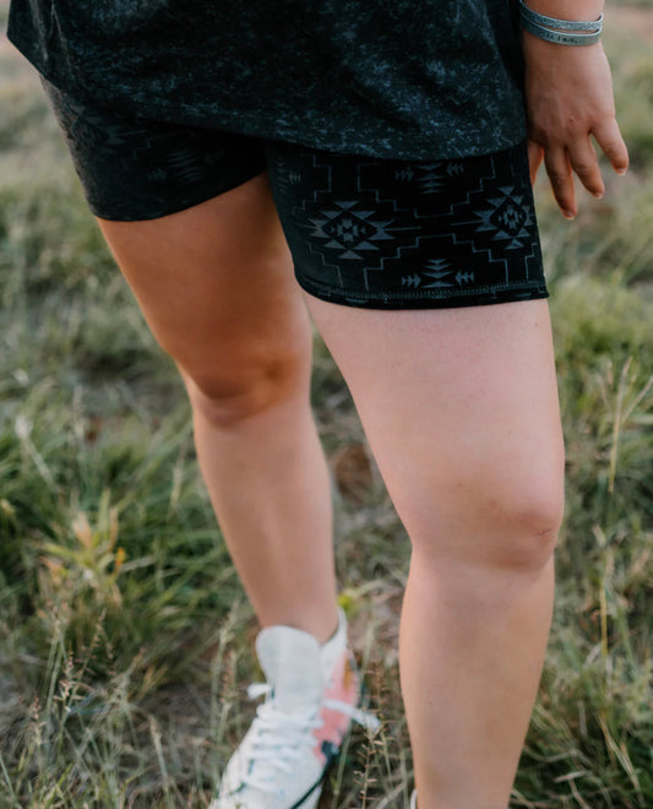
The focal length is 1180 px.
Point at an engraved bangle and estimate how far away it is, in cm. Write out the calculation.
Pixel: (559, 34)
Endpoints: (522, 27), (596, 42)
Size in pixels = √((596 − 522)² + (42 − 27)²) = 76 px
Actual size ≈ 6.4 cm
Depth = focal length × actual size / size in pixels = 1180 × 6.4 / 76 = 99.4 cm
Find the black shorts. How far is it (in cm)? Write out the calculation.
Pixel: (330, 208)
Endpoints: (69, 146), (539, 256)
Size in pixels = √((539 − 69)² + (256 − 146)²) = 483 px
Actual size ≈ 39.9 cm
Depth = focal length × actual size / size in pixels = 1180 × 39.9 / 483 = 97.5 cm
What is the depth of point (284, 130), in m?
0.96
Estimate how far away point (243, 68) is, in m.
0.97
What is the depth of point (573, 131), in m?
1.05
